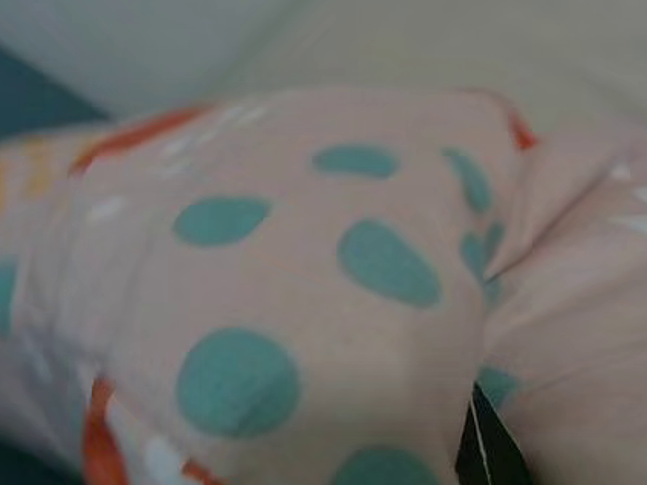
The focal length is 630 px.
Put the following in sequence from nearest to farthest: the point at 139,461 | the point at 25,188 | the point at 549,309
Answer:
1. the point at 139,461
2. the point at 549,309
3. the point at 25,188

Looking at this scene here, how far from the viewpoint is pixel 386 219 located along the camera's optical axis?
77mm

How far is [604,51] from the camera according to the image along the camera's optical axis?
0.52m

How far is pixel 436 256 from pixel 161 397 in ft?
0.12

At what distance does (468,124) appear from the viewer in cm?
12.8

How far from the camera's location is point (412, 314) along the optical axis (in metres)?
0.07

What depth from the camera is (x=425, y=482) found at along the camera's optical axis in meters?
0.07

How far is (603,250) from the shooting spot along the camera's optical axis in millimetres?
122

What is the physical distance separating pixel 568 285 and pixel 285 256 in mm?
66

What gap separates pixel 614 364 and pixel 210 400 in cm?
6.3

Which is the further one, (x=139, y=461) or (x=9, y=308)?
(x=9, y=308)

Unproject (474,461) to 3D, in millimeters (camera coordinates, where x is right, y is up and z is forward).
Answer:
(17, -25, 70)

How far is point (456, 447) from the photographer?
7.0 cm

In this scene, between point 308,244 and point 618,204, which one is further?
point 618,204

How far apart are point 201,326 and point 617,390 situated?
0.06 m

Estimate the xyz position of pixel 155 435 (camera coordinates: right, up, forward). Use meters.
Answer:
(-0.018, -0.021, 0.069)

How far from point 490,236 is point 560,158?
4.0 centimetres

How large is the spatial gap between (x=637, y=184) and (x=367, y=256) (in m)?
0.10

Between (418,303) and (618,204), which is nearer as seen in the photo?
(418,303)

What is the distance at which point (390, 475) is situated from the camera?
6.6 centimetres

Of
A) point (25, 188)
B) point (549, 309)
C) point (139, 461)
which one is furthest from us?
point (25, 188)

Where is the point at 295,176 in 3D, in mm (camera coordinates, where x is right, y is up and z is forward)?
(-4, 9, 88)

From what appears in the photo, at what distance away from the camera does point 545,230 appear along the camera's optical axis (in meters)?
0.13
